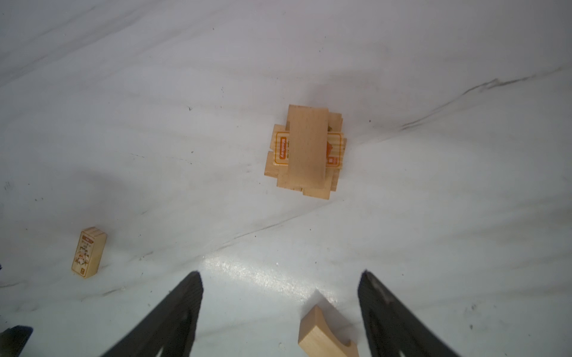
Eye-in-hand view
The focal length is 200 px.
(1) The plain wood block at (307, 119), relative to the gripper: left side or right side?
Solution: Right
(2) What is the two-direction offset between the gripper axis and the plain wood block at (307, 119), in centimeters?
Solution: Right by 2 cm, up by 5 cm
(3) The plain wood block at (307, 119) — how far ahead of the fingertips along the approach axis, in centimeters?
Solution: 9 cm
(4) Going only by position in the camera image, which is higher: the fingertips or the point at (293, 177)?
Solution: The point at (293, 177)
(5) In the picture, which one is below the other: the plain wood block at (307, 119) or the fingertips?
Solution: The fingertips
